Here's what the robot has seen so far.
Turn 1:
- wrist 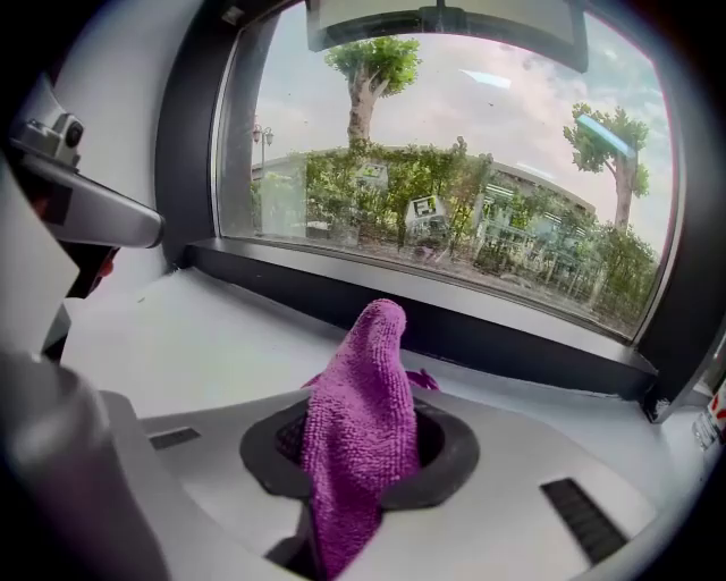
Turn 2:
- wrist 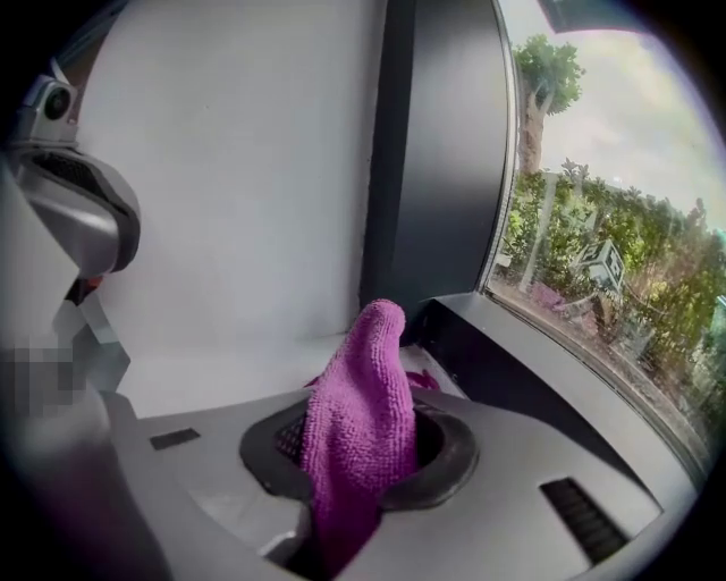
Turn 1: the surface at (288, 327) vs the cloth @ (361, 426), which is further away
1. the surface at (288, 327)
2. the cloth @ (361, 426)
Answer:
1
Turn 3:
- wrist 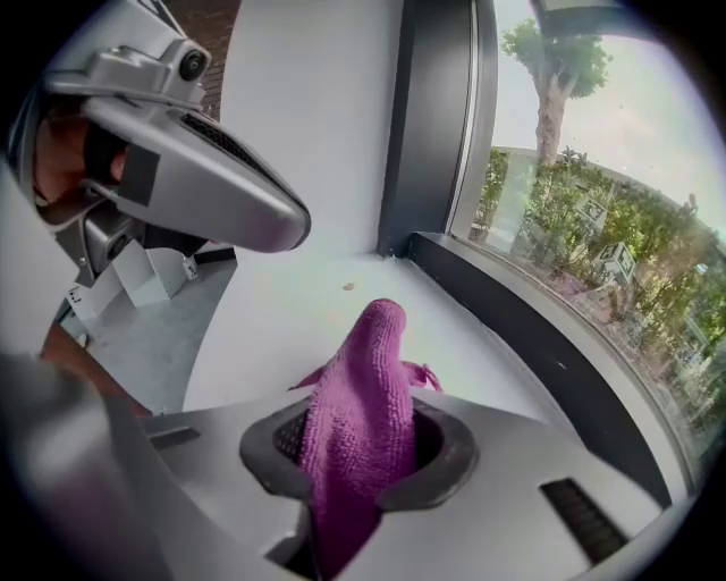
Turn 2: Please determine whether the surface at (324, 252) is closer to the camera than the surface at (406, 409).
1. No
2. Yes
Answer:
1
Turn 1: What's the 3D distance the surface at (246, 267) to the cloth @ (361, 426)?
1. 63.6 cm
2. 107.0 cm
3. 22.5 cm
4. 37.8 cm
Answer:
3
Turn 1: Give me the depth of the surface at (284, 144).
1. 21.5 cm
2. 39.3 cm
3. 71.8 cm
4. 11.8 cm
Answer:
1
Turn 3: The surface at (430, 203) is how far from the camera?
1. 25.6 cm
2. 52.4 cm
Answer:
1
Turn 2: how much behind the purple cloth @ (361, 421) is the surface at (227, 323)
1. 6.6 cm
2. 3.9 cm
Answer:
1
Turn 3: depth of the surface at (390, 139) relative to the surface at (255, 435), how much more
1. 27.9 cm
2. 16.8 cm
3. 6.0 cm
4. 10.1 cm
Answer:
2
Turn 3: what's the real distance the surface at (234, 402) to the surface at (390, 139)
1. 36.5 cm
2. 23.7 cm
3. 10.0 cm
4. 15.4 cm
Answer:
1
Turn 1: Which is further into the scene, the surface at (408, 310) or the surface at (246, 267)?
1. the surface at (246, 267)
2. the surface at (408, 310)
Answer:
1
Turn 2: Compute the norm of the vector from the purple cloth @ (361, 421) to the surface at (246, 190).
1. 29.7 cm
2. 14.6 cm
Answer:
2
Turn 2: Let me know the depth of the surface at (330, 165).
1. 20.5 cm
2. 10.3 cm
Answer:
2
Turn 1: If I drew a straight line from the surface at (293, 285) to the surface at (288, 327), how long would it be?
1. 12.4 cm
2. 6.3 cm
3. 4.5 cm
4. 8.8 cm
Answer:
3
